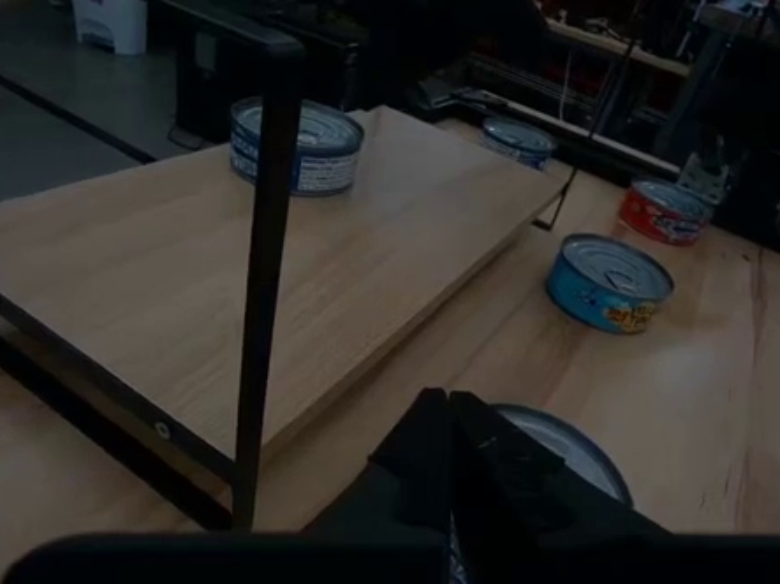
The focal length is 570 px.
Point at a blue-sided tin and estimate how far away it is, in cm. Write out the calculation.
Position in the image: (608, 282)
Edge pixels: (557, 259), (656, 309)
Size in pixels = sqrt((656 - 557)^2 + (309 - 259)^2) = 111 px
Real size: about 7.5 cm
Distance from the camera = focal length * real size / size in pixels = 570 * 7.5 / 111 = 38.5 cm
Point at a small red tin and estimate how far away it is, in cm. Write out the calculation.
Position in the image: (664, 211)
Edge pixels: (628, 194), (700, 230)
Size in pixels = sqrt((700 - 628)^2 + (230 - 194)^2) = 80 px
Real size: about 7.7 cm
Distance from the camera = focal length * real size / size in pixels = 570 * 7.7 / 80 = 54.9 cm
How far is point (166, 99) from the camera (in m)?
2.794
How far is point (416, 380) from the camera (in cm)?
31.2
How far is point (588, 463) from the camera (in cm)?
24.9
